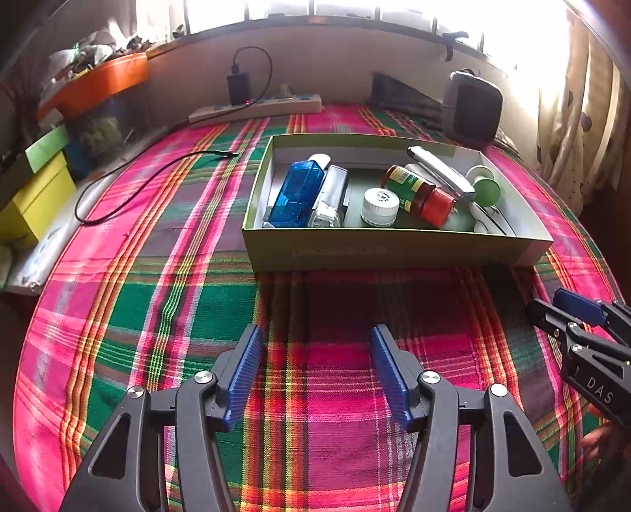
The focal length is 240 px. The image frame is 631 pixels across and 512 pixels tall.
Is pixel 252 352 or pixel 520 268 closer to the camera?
pixel 252 352

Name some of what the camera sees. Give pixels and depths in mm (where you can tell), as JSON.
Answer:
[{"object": "silver bar", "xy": [441, 169], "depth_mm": 182}, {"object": "power strip", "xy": [256, 109], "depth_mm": 367}, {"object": "orange tray", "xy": [94, 85]}, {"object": "green spool", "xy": [486, 190], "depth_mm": 185}, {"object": "clear bottle", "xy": [329, 197]}, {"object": "blue case", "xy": [295, 195], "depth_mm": 158}]

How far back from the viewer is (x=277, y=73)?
15.56 inches

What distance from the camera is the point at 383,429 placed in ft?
0.31

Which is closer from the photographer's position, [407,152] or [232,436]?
[232,436]

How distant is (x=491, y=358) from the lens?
0.11 m

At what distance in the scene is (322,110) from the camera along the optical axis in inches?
15.66

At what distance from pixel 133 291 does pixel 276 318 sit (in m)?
0.11

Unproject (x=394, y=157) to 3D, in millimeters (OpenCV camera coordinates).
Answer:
(85, -117, 229)

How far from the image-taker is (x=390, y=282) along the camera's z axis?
0.15 metres

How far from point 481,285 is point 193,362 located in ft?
0.63

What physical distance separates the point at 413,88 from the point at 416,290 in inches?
18.95

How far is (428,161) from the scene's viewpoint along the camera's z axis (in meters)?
0.19

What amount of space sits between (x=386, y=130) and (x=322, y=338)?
0.32 metres

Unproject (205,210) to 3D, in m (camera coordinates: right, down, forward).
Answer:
(-0.096, -0.050, 0.195)

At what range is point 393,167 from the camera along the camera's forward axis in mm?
175

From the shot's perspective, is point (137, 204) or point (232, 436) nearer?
point (232, 436)

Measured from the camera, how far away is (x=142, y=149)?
1.132ft
